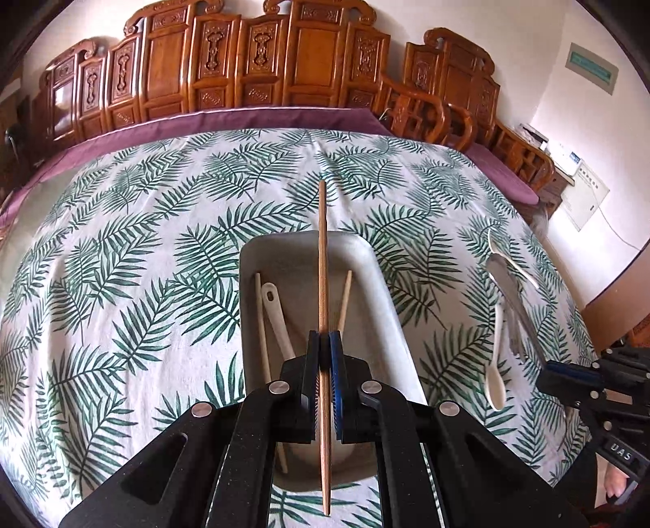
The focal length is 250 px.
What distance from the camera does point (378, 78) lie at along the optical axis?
35.74 inches

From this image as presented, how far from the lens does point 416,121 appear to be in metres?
0.75

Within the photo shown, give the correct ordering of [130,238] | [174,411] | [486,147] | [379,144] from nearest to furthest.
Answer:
[174,411] < [130,238] < [379,144] < [486,147]

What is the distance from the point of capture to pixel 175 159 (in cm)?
37.8

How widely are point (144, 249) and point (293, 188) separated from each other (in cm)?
23.0

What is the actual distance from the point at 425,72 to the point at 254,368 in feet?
4.81

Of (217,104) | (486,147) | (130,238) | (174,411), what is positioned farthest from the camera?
(486,147)

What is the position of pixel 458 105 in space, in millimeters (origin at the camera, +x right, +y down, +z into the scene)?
(769, -982, 1029)

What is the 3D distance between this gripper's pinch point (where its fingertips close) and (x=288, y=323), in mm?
107

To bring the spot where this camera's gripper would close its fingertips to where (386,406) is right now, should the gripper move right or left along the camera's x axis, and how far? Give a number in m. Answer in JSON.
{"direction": "right", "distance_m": 0.020}

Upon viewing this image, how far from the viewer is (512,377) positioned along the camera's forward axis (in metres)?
0.23

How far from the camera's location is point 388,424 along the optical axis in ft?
0.21

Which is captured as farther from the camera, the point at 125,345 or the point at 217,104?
the point at 217,104

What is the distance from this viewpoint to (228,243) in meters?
0.28

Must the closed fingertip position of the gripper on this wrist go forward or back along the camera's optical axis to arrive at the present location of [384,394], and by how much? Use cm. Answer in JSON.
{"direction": "back", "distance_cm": 5.4}

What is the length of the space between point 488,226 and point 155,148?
72.0 centimetres

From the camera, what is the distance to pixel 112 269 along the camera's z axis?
0.23 meters

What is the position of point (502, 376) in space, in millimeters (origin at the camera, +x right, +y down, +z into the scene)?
(215, 120, 227)

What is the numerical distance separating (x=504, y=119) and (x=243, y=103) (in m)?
1.67

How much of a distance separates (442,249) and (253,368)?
29.6 centimetres

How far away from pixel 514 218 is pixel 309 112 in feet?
2.85

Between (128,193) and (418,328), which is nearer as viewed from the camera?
(418,328)

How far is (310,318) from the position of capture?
238mm

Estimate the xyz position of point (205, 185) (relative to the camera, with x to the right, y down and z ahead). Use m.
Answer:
(-0.187, -0.144, 0.342)

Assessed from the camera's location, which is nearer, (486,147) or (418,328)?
(418,328)

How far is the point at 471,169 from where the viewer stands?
57.0 cm

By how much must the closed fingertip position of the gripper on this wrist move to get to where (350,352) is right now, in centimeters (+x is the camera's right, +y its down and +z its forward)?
(2.4, 3.6, 9.4)
